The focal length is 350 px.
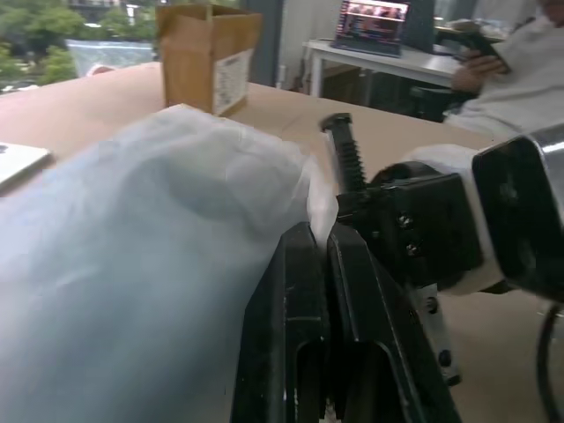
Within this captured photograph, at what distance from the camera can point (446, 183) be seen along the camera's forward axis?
0.131 m

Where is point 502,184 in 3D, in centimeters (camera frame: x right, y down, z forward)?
(7.3, -1.0, 11.6)

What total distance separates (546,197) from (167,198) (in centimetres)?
10.8

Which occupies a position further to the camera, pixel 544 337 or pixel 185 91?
pixel 185 91

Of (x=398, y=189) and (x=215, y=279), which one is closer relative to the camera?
(x=215, y=279)

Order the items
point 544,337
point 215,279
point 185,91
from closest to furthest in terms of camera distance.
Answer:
point 215,279, point 544,337, point 185,91

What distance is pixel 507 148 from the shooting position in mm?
113

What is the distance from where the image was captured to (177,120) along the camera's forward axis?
4.49 inches

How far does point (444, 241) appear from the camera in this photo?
0.128 metres

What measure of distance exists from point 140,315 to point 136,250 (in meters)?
0.016

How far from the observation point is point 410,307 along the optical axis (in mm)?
65

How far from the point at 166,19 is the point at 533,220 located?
44.1 centimetres

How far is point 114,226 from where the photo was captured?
0.081 m

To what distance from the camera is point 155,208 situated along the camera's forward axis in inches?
3.50

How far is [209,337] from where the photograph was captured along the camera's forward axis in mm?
74

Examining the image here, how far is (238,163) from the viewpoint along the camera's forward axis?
10.5 centimetres

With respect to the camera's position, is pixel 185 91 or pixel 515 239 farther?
pixel 185 91

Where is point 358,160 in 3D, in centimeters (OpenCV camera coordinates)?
(3.3, -2.4, 15.9)

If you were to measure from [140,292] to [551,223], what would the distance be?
0.112m

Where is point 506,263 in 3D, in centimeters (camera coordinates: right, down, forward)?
(7.6, 1.7, 12.0)

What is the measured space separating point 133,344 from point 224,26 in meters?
0.430

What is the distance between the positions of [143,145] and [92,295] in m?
0.048

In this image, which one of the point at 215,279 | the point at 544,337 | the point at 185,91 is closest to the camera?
the point at 215,279
